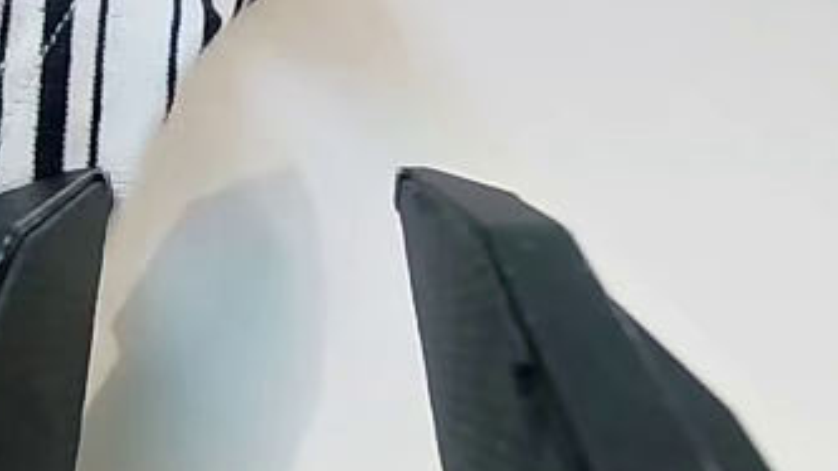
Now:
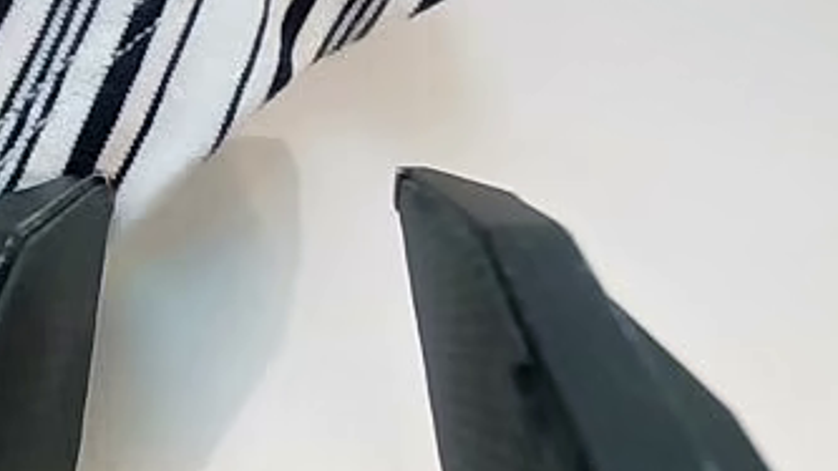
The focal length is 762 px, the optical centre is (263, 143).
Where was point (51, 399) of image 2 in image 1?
on the gripper
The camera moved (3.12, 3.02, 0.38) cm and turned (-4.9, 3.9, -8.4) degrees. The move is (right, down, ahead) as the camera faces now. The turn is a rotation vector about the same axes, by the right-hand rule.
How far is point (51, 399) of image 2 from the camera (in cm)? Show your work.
Same point in image 1: it moves with the camera, so can't triangulate
Depth ≈ 7.5 cm
